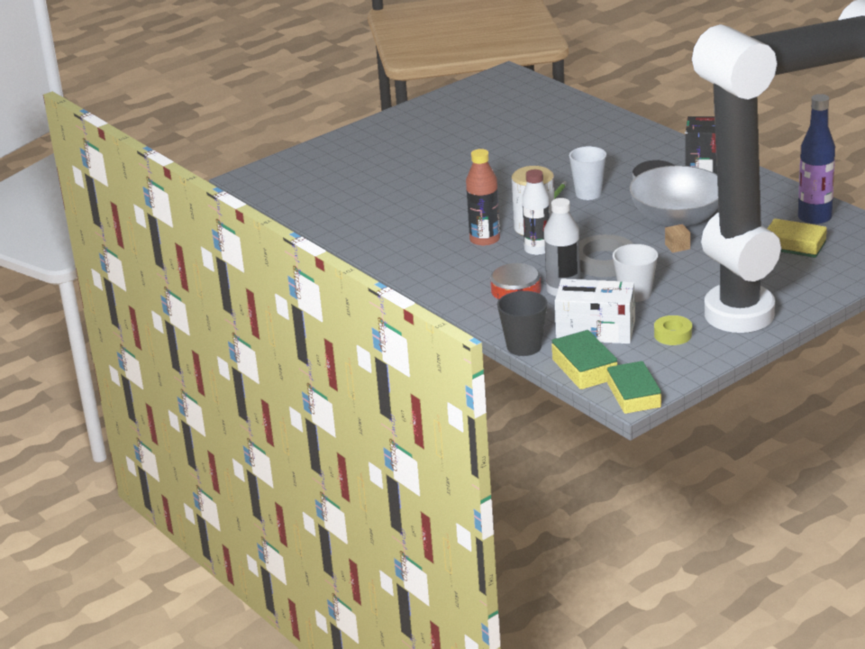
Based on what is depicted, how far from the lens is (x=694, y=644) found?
332.2 cm

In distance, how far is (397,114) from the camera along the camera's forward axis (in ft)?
12.602

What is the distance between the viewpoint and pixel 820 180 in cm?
329.0

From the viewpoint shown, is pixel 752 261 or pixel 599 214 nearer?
pixel 752 261

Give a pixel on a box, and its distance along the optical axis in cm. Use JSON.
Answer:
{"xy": [596, 309], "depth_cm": 301.6}

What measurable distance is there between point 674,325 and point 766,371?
1.044 meters

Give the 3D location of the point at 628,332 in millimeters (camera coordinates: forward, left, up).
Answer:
(3026, -315, -12)

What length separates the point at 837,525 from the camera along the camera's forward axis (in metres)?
3.583

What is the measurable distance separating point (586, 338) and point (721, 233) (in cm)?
27.3

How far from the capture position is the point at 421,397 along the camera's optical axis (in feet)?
8.831

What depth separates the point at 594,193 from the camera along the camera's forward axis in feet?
11.357

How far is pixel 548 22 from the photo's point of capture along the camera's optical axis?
458.8 centimetres

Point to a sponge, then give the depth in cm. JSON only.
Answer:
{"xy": [583, 358], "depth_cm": 294.0}

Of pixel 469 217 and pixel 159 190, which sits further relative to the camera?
pixel 469 217

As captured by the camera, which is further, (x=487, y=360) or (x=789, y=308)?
(x=487, y=360)

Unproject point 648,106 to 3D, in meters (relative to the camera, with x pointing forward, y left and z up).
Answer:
(5.216, -0.599, 0.604)

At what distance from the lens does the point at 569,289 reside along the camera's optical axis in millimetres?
3049

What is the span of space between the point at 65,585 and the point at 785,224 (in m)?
1.506

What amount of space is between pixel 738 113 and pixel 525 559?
3.540 feet
